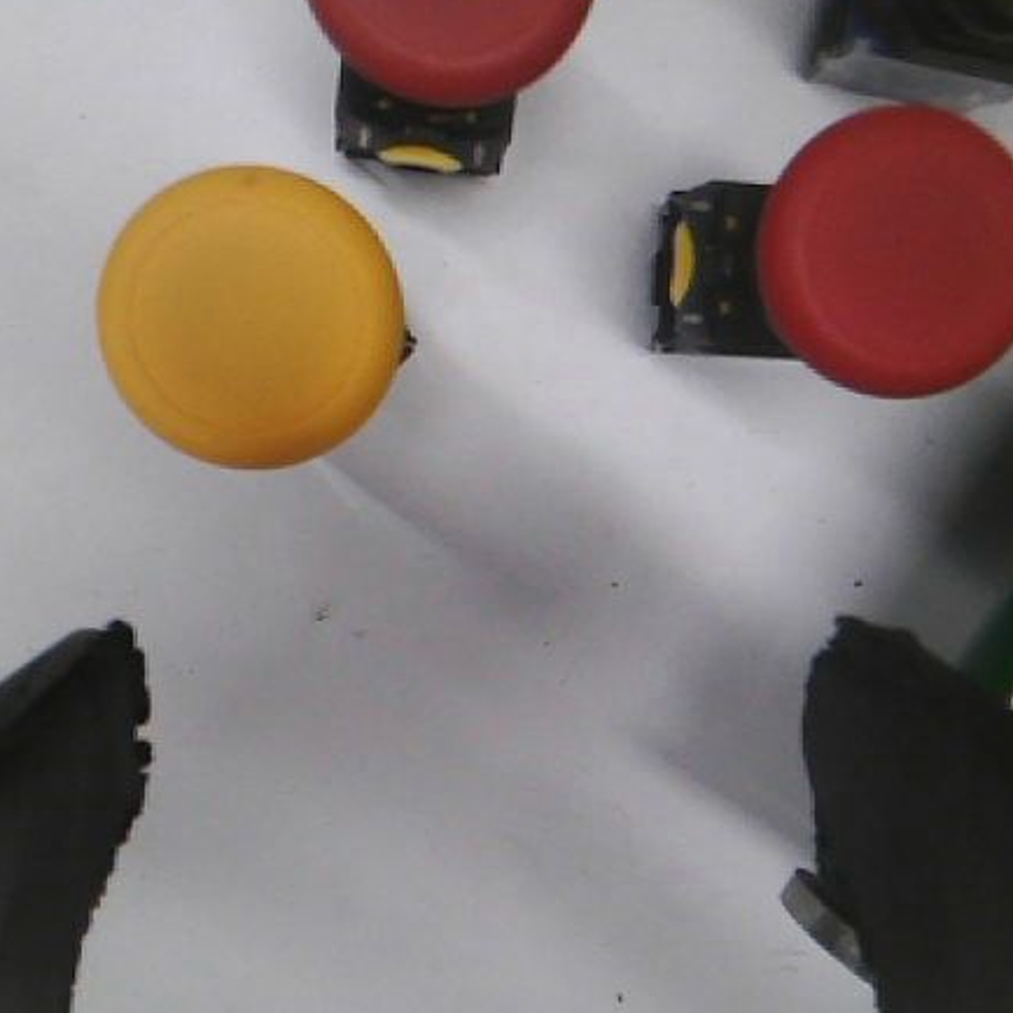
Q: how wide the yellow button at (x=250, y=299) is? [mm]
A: 38 mm
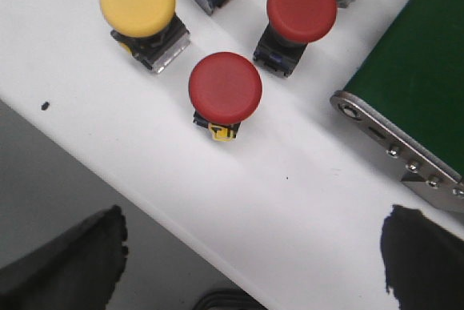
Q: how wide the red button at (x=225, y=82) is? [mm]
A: 38 mm
